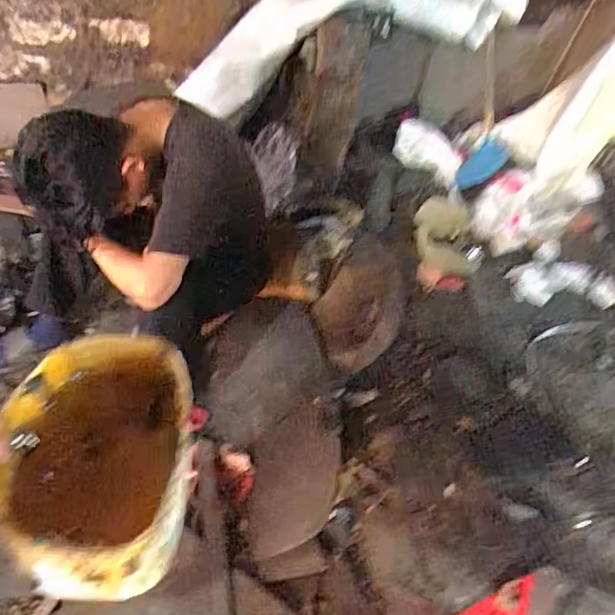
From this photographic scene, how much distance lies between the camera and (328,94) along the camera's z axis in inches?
60.15

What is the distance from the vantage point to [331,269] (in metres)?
1.55

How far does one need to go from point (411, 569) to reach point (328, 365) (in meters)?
0.51

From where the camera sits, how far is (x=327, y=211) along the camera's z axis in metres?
1.64

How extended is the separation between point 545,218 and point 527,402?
0.64 meters

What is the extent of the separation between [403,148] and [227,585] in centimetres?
140.2

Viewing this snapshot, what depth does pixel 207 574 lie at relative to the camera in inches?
43.54

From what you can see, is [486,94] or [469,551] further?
[486,94]

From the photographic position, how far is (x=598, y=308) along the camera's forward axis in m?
1.67

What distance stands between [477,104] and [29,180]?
159.7 centimetres

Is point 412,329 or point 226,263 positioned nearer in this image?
point 226,263

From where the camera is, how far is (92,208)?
1115 mm

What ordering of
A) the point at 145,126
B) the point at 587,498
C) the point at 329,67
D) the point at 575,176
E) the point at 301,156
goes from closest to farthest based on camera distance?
the point at 145,126 → the point at 587,498 → the point at 329,67 → the point at 301,156 → the point at 575,176

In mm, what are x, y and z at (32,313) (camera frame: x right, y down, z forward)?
(-751, 14, 1431)

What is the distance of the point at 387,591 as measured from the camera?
114.1cm

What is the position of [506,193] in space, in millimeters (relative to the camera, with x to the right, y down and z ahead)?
(606, -348, 1883)

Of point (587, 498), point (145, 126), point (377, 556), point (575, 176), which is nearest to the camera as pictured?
point (145, 126)

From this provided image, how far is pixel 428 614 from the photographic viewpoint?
111.7 centimetres

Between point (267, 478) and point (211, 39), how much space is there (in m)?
1.40

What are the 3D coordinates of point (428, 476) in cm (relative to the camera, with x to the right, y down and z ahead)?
(27.5, 39.5, 131.0)

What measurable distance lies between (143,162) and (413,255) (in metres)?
0.92

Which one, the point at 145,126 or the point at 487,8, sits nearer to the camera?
the point at 145,126

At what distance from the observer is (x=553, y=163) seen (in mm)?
1938
